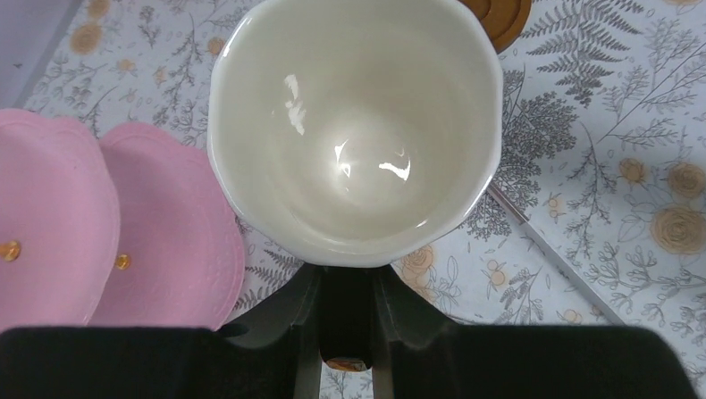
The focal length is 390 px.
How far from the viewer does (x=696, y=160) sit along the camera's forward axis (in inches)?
11.89

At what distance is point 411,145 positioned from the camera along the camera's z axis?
5.33 inches

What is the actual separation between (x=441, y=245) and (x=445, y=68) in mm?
227

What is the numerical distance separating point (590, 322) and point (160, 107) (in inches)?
17.30

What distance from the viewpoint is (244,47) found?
0.364 feet

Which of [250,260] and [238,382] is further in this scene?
[250,260]

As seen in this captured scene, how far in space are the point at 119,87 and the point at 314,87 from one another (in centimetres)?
37.8

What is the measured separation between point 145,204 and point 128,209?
0.061 feet

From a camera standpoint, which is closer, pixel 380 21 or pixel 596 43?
pixel 380 21

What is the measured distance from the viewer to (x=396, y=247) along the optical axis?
0.337 ft

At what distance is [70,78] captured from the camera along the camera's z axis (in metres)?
0.425

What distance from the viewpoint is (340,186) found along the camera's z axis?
0.137 m

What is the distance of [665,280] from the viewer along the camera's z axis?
0.288 metres

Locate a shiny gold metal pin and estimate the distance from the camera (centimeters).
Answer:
[5, 250], 26.1 centimeters

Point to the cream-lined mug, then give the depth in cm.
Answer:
[353, 141], 14.0 cm

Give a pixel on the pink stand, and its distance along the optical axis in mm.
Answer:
[166, 248], 358 mm

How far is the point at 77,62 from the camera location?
42.8 cm

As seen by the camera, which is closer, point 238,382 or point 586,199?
point 238,382

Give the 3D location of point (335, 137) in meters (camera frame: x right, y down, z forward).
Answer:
(-0.006, -0.022, 0.139)

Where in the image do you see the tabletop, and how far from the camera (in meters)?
(600, 168), 0.313 meters

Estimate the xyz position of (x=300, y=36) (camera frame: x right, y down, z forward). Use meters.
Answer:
(-0.016, -0.050, 0.117)
